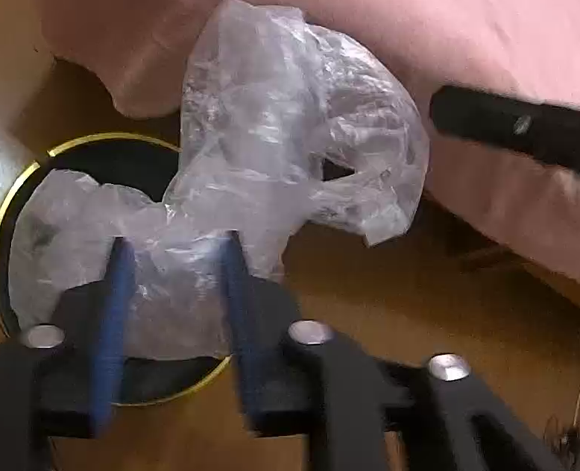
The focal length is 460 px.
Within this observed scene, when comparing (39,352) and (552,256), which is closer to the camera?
(39,352)

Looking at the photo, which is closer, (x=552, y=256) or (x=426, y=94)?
(x=426, y=94)

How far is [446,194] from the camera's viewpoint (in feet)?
2.093

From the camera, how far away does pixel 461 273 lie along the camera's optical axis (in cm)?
99.3

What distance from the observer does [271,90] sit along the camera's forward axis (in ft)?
0.405

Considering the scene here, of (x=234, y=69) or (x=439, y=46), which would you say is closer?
(x=234, y=69)

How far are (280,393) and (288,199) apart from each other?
66 millimetres

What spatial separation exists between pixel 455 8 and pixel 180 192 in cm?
43.2

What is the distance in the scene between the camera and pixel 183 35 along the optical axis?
0.334m

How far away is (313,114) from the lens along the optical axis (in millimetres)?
132

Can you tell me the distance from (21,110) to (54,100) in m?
0.051

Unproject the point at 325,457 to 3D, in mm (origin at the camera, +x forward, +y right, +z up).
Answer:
(64, 7, -34)

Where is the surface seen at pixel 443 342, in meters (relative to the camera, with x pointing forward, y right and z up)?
(0.922, 0.330, -0.234)

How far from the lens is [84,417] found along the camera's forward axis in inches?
2.54

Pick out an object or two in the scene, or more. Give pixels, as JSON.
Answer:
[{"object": "crumpled clear plastic bag", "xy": [291, 115]}]

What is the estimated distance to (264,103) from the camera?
0.403 ft

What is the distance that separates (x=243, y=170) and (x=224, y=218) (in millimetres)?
14

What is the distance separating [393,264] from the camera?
34.37 inches
